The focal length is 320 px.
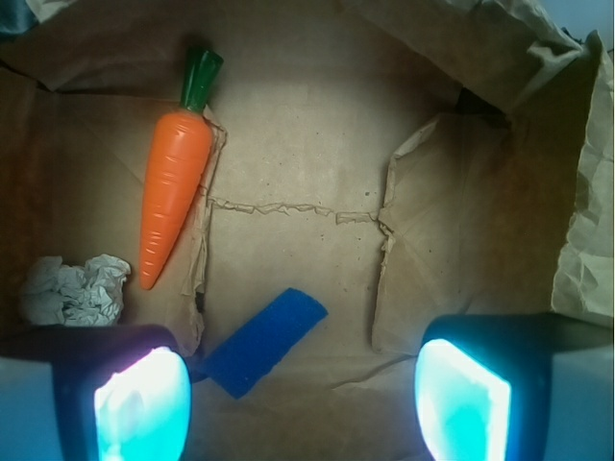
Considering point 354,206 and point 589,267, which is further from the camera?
point 354,206

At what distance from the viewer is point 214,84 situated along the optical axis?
18.1 cm

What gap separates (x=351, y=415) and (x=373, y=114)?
183mm

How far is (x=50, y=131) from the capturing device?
0.556ft

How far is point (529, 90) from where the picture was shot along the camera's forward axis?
0.11 meters

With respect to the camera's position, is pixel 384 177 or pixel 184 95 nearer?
pixel 184 95

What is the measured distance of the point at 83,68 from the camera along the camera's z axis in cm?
15.6

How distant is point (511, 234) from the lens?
174 mm

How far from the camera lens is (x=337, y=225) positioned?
0.634 feet

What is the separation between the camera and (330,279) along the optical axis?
0.20 m

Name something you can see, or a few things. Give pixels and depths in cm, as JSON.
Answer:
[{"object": "brown paper bag", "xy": [460, 220], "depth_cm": 19.5}, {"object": "blue sponge", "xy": [264, 341], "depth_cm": 16.9}, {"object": "orange carrot", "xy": [174, 198], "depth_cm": 16.4}]

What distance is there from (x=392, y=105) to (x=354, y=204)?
64 millimetres

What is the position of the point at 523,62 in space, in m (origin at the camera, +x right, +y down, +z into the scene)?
(0.077, -0.058, 0.098)

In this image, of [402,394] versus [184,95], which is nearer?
[184,95]

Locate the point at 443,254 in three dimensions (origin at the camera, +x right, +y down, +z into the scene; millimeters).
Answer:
(95, 12, 198)

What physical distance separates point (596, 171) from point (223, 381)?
18.1 centimetres

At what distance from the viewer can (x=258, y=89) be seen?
0.18 metres

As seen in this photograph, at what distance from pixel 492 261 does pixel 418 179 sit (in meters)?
0.07
